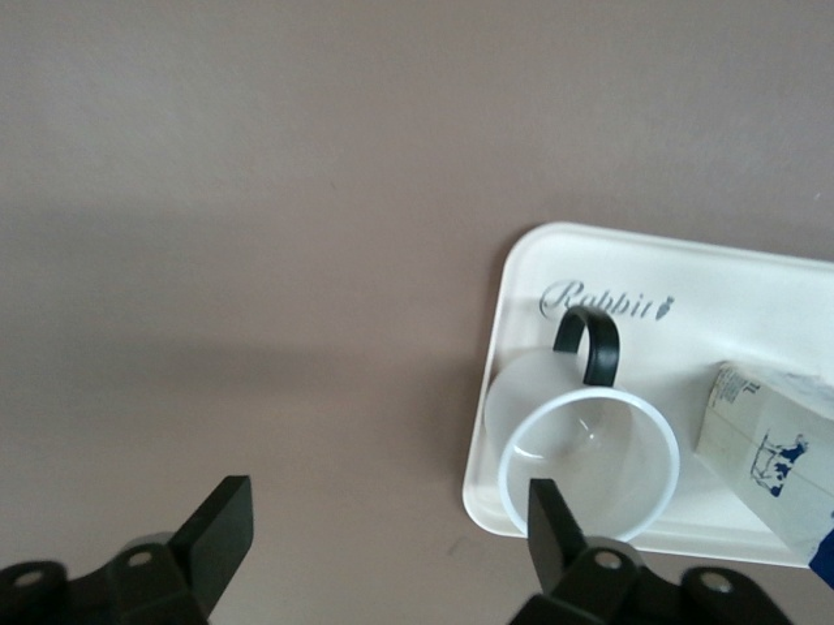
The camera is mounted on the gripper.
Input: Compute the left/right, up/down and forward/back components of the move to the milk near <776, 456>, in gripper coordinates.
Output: 0.203m right, 0.023m down, 0.107m forward
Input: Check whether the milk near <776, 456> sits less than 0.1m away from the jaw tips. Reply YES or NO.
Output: NO
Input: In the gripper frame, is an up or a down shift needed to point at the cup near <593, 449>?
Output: down
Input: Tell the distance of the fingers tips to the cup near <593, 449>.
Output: about 0.216m
